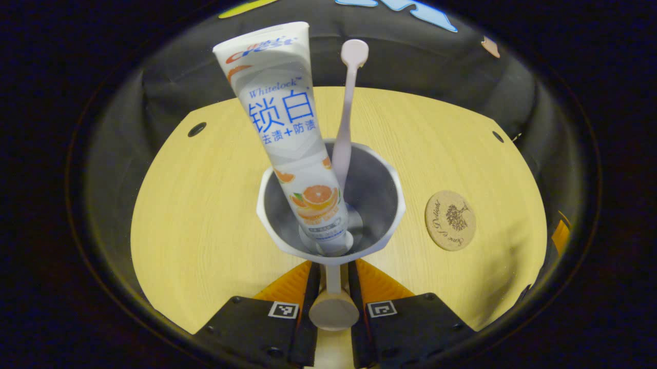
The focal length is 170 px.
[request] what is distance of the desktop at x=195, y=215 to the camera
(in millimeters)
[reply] 182
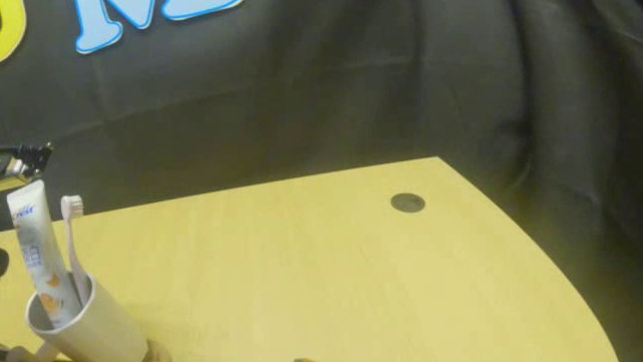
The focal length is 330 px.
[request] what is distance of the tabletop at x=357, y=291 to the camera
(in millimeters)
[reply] 332
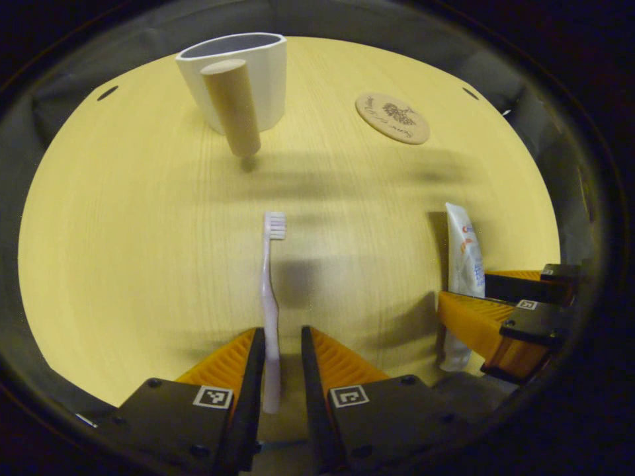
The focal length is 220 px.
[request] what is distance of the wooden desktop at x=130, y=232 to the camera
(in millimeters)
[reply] 116
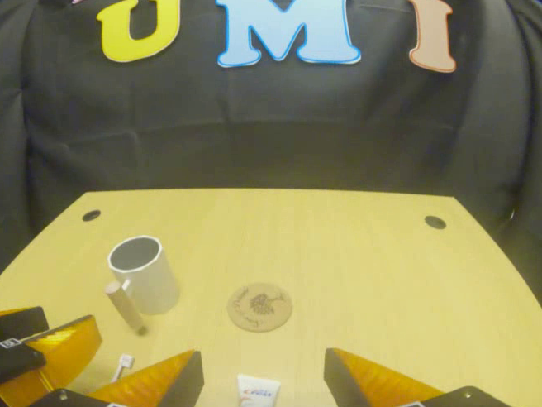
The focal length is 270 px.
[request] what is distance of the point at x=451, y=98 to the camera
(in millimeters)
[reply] 523
